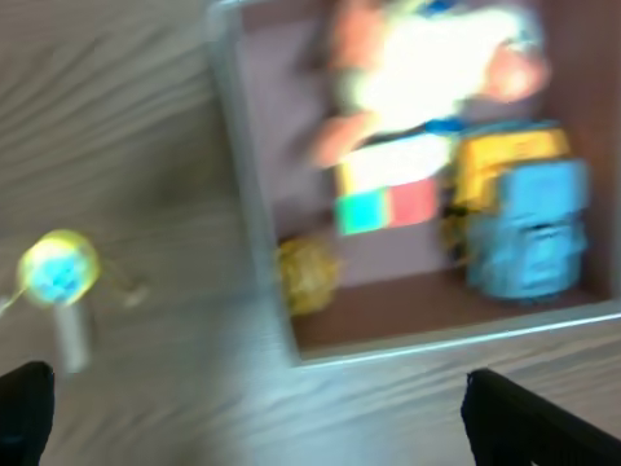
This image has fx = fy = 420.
[INFO] the box at (405, 310) left-right relation to gripper: Right.
[INFO] approach-axis distance from the gripper tips to the box at (405, 310): 15.1 cm.
